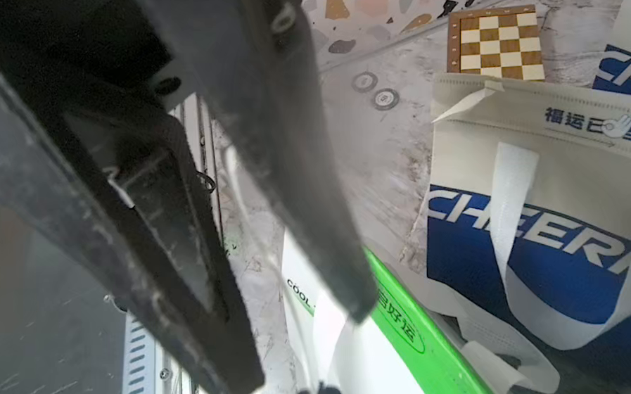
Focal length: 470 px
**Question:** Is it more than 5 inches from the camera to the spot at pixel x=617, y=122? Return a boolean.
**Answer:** true

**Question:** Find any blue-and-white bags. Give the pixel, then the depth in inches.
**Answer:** x=625, y=238, 11.7 inches

